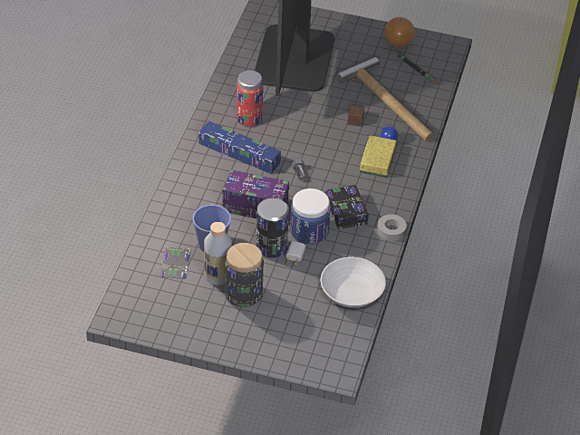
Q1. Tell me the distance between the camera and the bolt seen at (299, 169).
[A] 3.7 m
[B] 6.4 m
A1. A

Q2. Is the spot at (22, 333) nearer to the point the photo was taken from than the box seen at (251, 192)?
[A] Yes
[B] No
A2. B

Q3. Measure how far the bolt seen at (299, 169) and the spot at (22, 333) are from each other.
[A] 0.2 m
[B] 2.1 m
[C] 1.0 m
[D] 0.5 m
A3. C

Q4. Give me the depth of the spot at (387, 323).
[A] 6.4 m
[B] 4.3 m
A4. B

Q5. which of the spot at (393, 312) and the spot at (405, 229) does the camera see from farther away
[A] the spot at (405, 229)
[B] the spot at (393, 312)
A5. B

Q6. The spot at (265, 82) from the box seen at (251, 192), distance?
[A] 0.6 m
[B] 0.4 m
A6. B

